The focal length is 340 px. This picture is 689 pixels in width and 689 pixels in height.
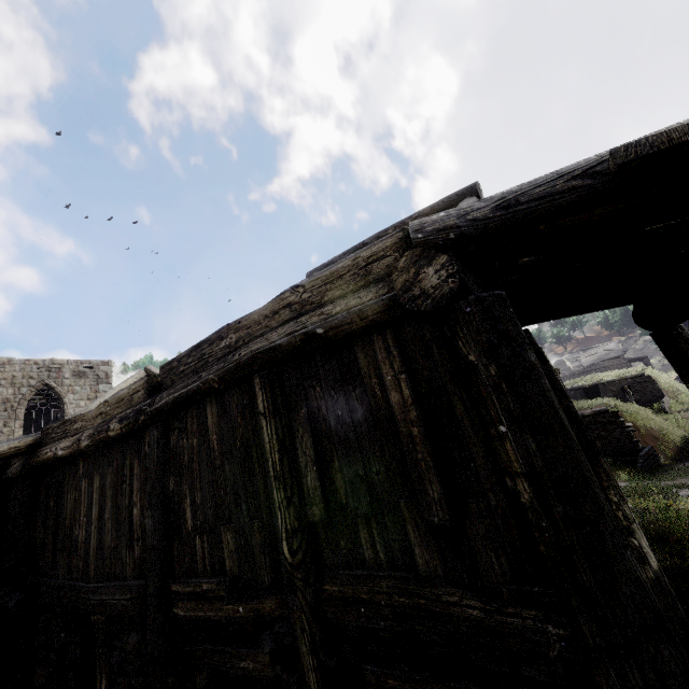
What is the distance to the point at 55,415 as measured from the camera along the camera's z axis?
74.4ft

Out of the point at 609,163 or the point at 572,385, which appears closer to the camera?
the point at 609,163

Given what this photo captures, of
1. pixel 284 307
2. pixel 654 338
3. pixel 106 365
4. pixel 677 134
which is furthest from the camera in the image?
pixel 106 365

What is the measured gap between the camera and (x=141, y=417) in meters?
5.27

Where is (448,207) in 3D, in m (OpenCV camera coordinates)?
(2.29, -3.03, 7.61)

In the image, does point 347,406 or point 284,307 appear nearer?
point 347,406

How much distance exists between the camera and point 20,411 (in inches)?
690

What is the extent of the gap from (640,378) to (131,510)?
35947mm

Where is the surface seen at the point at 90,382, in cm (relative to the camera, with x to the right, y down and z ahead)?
(-1464, 221, 1989)

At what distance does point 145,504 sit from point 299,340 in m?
3.58

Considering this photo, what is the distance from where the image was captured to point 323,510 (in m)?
3.21

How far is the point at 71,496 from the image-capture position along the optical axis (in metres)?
6.41

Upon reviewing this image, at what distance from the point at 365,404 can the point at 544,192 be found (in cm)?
219

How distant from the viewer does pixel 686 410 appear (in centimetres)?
2414

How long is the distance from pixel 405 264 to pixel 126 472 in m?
5.44

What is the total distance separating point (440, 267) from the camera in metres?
2.78

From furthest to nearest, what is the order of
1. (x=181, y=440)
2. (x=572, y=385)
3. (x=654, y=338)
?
(x=572, y=385) > (x=654, y=338) > (x=181, y=440)

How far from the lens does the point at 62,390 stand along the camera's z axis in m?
18.9

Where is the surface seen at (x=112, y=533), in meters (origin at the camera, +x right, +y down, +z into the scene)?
(-3.65, 2.97, 5.41)

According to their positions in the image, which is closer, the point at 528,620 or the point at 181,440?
the point at 528,620

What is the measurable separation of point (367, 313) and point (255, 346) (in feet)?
5.07

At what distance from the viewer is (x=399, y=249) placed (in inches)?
124

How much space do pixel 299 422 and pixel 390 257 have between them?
187 cm
